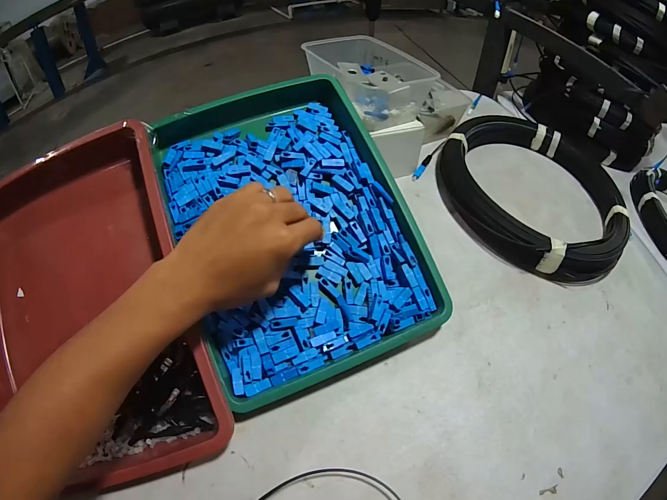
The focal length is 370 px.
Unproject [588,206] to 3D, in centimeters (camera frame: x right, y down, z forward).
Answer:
(42.0, -8.4, 49.2)

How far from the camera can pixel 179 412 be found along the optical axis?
0.969 ft

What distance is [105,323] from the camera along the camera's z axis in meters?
0.199

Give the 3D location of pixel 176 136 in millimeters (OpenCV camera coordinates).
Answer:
(-180, -136, 381)

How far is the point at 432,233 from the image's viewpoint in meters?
0.451

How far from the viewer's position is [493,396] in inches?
12.52

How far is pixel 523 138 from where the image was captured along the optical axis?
55.7 centimetres

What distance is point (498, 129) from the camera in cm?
53.4

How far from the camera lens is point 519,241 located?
0.391m

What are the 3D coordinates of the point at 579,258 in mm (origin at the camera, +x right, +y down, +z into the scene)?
(301, 2, 374)

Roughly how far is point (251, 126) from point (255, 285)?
22.5 cm

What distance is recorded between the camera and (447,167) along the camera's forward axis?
1.568 feet

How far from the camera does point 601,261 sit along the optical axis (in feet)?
1.265

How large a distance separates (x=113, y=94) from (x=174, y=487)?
2.696m

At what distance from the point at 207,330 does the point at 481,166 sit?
1.534ft

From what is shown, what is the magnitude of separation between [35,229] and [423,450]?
1.567 ft

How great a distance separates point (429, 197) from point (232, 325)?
12.32 inches

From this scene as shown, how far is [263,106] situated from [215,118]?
58mm
